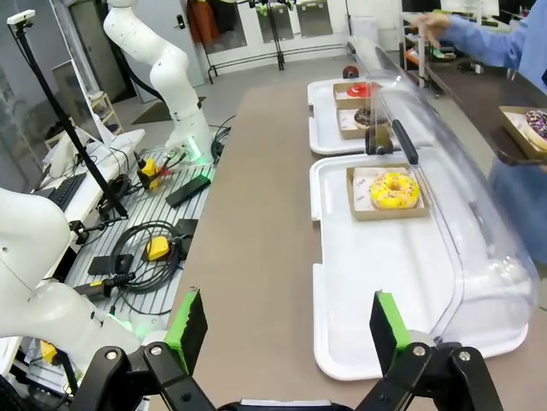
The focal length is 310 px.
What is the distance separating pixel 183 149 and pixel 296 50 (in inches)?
143.22

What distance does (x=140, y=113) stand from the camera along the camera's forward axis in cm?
372.6

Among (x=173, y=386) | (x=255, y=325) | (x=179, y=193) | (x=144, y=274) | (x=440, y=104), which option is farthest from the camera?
(x=440, y=104)

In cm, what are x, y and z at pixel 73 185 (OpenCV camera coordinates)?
(-80.3, -11.1, 105.1)

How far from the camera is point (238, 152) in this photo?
0.808 m

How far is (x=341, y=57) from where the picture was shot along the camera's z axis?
3833mm

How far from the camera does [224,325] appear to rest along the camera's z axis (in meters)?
0.450

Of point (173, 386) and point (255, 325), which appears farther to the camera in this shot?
point (255, 325)

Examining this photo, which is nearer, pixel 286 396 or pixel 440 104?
pixel 286 396

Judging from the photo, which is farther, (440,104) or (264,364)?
(440,104)

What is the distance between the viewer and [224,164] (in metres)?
0.782

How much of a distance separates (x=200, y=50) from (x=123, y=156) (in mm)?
3382

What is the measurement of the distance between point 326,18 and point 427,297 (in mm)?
4355

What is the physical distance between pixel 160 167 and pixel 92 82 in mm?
3875

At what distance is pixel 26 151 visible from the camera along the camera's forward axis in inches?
96.88

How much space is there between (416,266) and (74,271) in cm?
92.2

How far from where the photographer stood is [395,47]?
12.355ft

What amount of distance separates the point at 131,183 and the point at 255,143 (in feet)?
1.751

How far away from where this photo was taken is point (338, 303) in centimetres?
43.1

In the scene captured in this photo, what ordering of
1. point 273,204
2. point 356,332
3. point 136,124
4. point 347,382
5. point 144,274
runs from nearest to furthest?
1. point 347,382
2. point 356,332
3. point 273,204
4. point 144,274
5. point 136,124

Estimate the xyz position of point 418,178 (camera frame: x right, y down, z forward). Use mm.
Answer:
(164, -39, 325)

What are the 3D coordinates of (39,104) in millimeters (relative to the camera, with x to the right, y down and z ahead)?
(-2655, -1233, 2623)

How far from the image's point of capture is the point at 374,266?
464 mm
